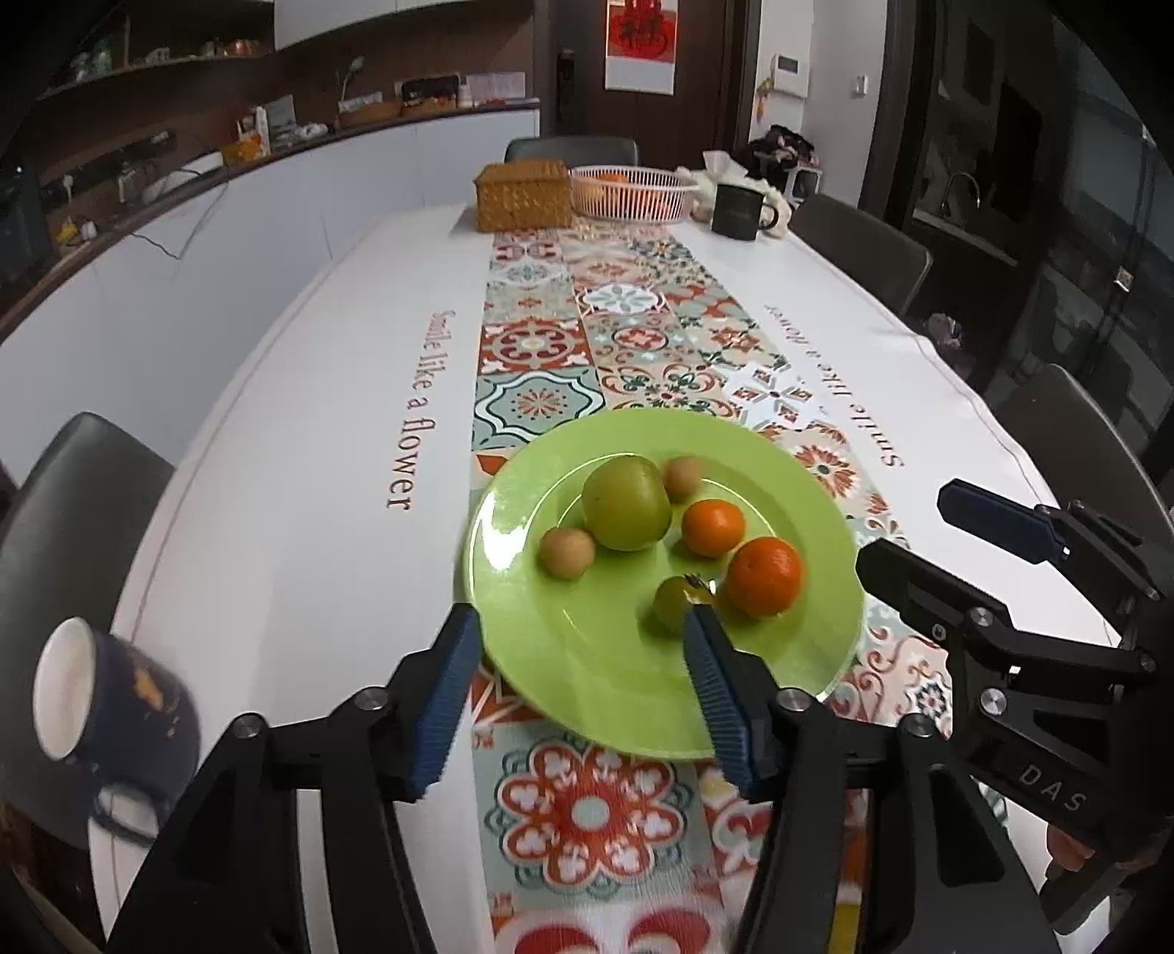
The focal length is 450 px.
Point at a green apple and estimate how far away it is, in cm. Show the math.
Position in the image: (626, 502)
Edges: (609, 460), (640, 550)
Apparent span = √((640 − 609)² + (550 − 460)²) = 95 px
Actual span ≈ 4.7 cm
Depth = focal length × actual span / apparent span = 450 × 4.7 / 95 = 22.3 cm
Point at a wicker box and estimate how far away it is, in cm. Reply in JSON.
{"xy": [523, 195], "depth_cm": 60.2}
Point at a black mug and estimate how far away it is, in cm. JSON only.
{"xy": [739, 212], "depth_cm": 62.8}
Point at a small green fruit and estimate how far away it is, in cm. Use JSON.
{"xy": [672, 602], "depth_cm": 20.3}
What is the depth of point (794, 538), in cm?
24.5
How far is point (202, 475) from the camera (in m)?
0.287
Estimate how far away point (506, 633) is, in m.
0.199
